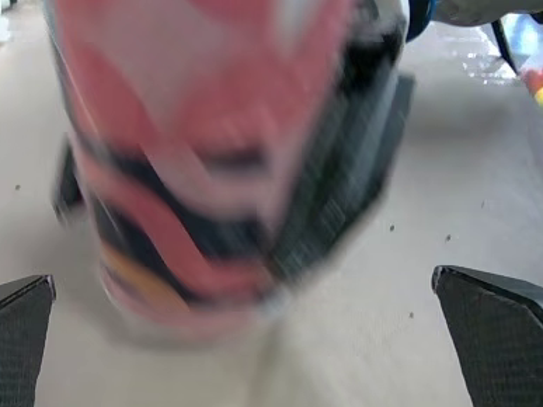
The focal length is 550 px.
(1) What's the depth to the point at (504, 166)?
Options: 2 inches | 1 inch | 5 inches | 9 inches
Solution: 9 inches
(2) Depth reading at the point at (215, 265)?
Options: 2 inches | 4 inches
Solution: 4 inches
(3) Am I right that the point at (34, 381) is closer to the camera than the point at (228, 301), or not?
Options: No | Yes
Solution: Yes
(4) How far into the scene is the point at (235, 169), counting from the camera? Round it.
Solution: 4 inches
